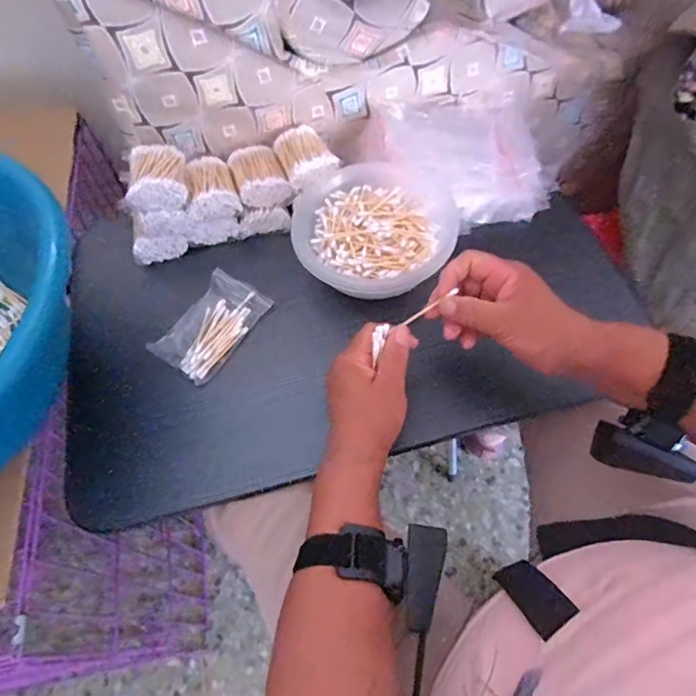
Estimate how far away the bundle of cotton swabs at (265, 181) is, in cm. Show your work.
Edge pixels: (248, 146), (271, 207)
Physical span ≈ 7.6 cm
Span in the image = √((271 - 248)² + (207 - 146)²) = 65 px
Focal length ≈ 500 px
Depth = focal length × physical span / span in the image = 500 × 7.6 / 65 = 58.5 cm
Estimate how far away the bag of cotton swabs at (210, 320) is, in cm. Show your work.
Edge pixels: (244, 282), (174, 367)
Physical span ≈ 11.7 cm
Span in the image = √((244 - 174)² + (367 - 282)²) = 110 px
Depth = focal length × physical span / span in the image = 500 × 11.7 / 110 = 53.2 cm
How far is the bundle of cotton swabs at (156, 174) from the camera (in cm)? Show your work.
Edge pixels: (156, 144), (156, 210)
Physical span ≈ 7.1 cm
Span in the image = 210 - 144 = 66 px
Depth = focal length × physical span / span in the image = 500 × 7.1 / 66 = 53.8 cm
